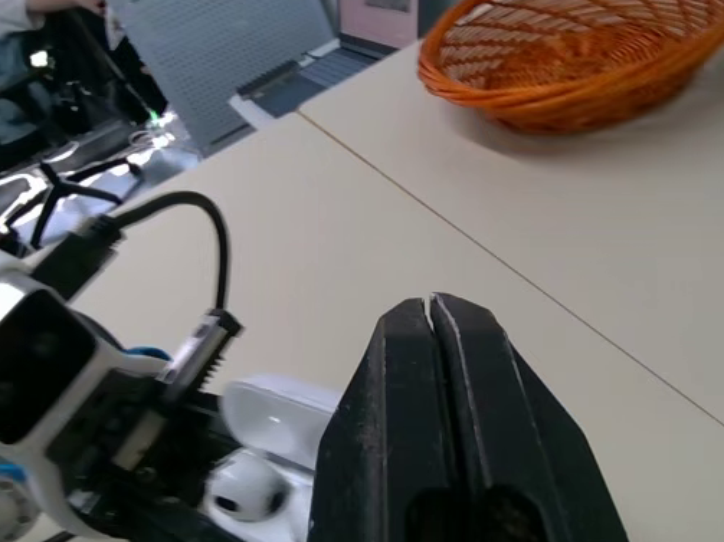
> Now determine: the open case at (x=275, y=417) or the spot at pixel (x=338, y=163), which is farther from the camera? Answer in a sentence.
It would be the spot at pixel (x=338, y=163).
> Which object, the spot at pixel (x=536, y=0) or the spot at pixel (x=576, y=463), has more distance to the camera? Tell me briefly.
the spot at pixel (x=536, y=0)
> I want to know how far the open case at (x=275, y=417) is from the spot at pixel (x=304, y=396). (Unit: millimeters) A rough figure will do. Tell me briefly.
Roughly 11 mm.
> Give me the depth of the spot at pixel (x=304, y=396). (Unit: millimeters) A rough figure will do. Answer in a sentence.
It's 145 mm away.
